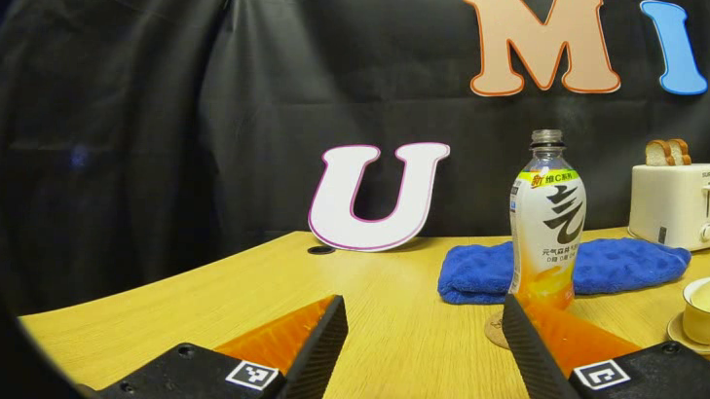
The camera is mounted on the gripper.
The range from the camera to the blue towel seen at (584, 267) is 0.33 m.
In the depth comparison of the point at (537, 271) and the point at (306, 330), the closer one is the point at (306, 330).
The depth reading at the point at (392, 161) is 0.79 m.
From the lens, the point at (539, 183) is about 0.24 m away.
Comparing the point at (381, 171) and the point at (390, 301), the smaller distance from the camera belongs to the point at (390, 301).
